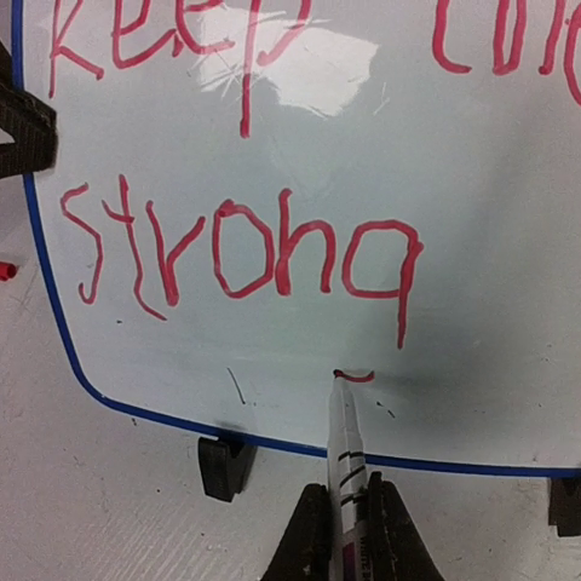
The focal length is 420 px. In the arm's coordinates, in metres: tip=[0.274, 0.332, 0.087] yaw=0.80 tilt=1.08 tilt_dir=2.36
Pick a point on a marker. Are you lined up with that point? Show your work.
Marker: at (351, 565)
Where the gripper would land if lowered straight down: (355, 503)
Error right in the image ≈ -0.002 m
Error up in the image ≈ -0.016 m
Image right, in the arm's axes = (cos(yaw), sin(yaw)) = (cos(0.80), sin(0.80)) = (0.697, 0.717)
Image up, in the arm's axes = (-sin(yaw), cos(yaw)) = (-0.717, 0.697)
Move = error right × image right + error up × image up = -0.002 × (0.697, 0.717) + (-0.016) × (-0.717, 0.697) = (0.010, -0.013) m
New position = tip + move = (0.274, 0.332) + (0.010, -0.013) = (0.284, 0.319) m
Length of the move = √(0.010² + (-0.013)²) = 0.016 m
Lined up (within 0.02 m)? 0.016 < 0.02, so yes
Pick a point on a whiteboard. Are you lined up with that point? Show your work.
Whiteboard: at (472, 202)
Where the gripper would land if lowered straight down: (355, 503)
Error right in the image ≈ 0.031 m
Error up in the image ≈ 0.068 m
Image right, in the arm's axes = (cos(yaw), sin(yaw)) = (cos(0.80), sin(0.80)) = (0.697, 0.717)
Image up, in the arm's axes = (-sin(yaw), cos(yaw)) = (-0.717, 0.697)
Move = error right × image right + error up × image up = 0.031 × (0.697, 0.717) + 0.068 × (-0.717, 0.697) = (-0.027, 0.070) m
New position = tip + move = (0.274, 0.332) + (-0.027, 0.070) = (0.247, 0.402) m
Length of the move = √((-0.027)² + 0.070²) = 0.075 m
Lined up (within 0.02 m)? 0.075 ≥ 0.02, so no
